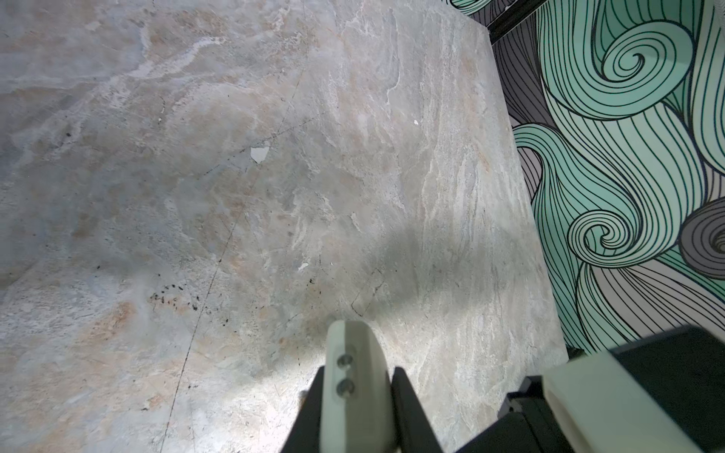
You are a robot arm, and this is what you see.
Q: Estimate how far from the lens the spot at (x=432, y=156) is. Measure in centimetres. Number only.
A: 39.9
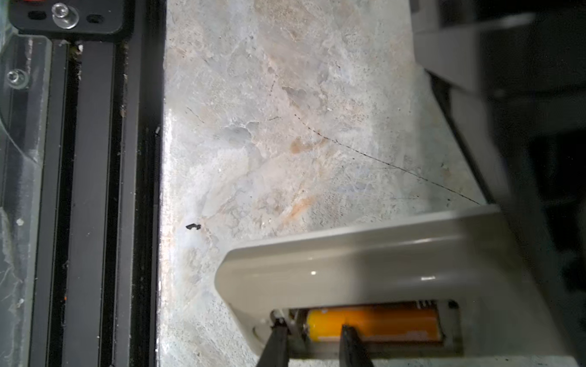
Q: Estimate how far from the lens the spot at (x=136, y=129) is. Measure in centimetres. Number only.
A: 21.1
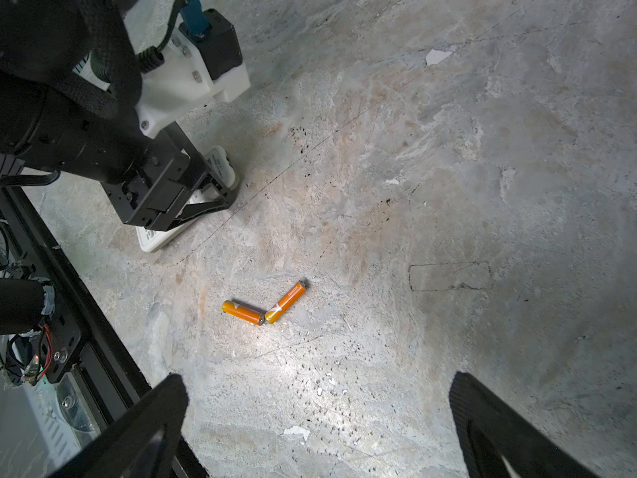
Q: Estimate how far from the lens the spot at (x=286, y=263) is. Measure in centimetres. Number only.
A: 24.7
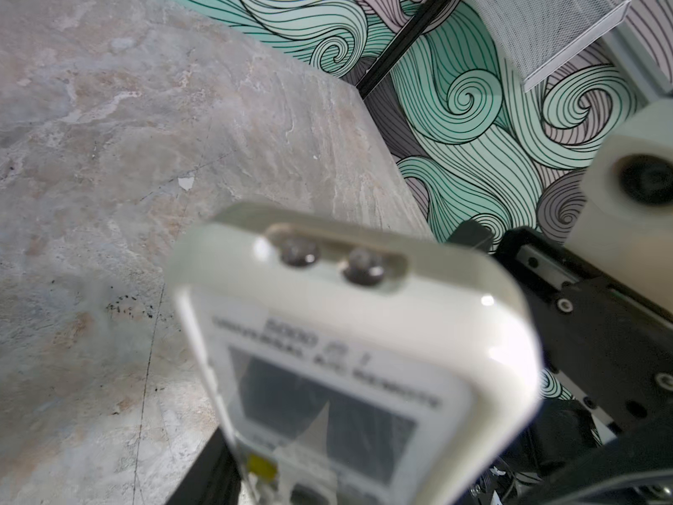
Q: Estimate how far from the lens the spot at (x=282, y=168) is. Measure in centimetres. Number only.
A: 42.0
